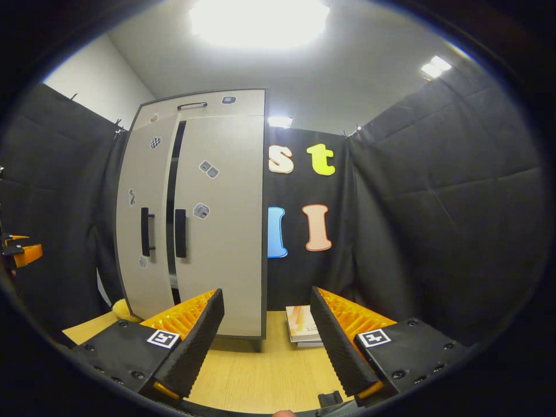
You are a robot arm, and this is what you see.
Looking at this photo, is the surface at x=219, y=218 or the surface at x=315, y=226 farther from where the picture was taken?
surface at x=315, y=226
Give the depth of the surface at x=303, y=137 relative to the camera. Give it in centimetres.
125.3
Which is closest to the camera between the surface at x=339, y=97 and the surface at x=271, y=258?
surface at x=271, y=258
